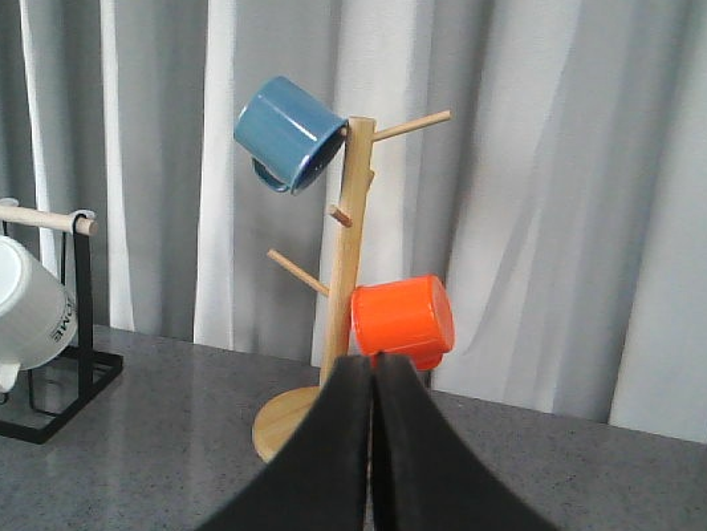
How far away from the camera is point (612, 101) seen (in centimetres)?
57.4

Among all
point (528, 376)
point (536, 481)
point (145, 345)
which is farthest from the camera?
point (145, 345)

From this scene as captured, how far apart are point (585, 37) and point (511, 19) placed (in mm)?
65

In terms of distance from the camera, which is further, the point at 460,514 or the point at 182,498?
the point at 182,498

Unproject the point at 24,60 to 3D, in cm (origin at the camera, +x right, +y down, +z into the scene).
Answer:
(-33.0, -20.6, 66.4)

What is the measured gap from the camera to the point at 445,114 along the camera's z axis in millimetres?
490

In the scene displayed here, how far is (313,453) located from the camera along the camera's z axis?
0.081 metres

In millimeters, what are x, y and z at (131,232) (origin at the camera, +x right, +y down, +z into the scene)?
(-238, -35, 711)

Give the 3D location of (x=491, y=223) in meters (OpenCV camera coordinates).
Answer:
(0.133, -0.040, 0.623)

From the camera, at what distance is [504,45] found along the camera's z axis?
571 millimetres

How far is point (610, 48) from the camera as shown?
1.822 feet

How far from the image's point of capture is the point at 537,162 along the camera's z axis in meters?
0.583

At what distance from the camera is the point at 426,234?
66.6 centimetres

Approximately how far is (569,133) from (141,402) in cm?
46.6

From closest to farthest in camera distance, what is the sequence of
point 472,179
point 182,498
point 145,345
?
1. point 182,498
2. point 472,179
3. point 145,345

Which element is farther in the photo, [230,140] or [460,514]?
[230,140]

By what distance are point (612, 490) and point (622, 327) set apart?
0.162 m

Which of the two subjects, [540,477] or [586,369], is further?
[586,369]

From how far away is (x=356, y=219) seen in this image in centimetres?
52.9

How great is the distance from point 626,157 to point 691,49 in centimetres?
10.4

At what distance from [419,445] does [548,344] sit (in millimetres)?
614

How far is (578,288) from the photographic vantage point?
2.095ft

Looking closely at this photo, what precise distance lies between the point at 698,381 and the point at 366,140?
400 millimetres
